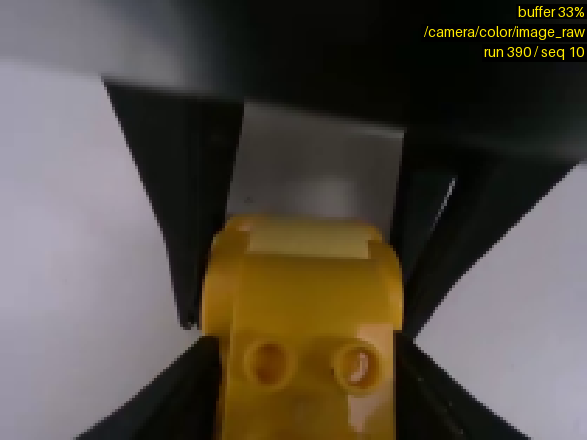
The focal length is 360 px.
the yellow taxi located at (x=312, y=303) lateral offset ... 0.002 m to the right
